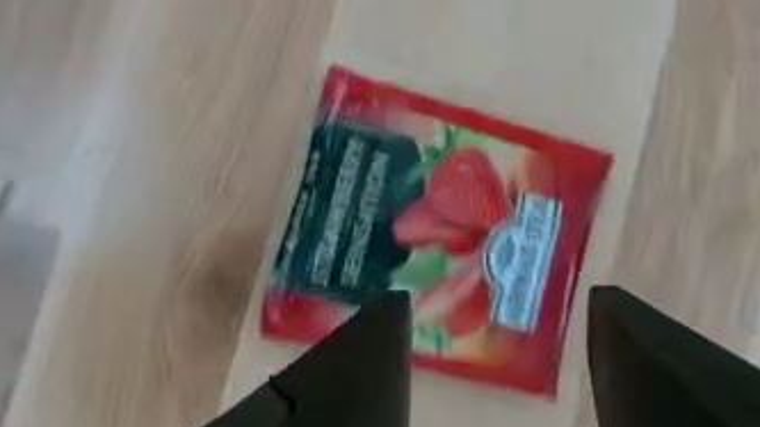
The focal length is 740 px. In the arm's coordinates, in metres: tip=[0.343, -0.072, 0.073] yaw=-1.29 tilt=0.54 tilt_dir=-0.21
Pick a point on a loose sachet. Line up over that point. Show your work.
Loose sachet: at (434, 263)
Going straight down, the gripper lands at: (398, 310)
Error right in the image ~ 0.007 m
Error up in the image ~ 0.011 m
Image right, in the arm's axes = (cos(yaw), sin(yaw)) = (cos(-1.29), sin(-1.29)) = (0.277, -0.961)
Image up, in the arm's axes = (-sin(yaw), cos(yaw)) = (0.961, 0.277)
Move = error right * image right + error up * image up = 0.007 * (0.277, -0.961) + 0.011 * (0.961, 0.277) = (0.013, -0.004) m
Goal = tip + move = (0.343, -0.072) + (0.013, -0.004) = (0.356, -0.076) m
Length of the move = sqrt(0.013**2 + (-0.004)**2) = 0.014 m
Lined up already (within 0.02 m)? 0.014 < 0.02, so yes
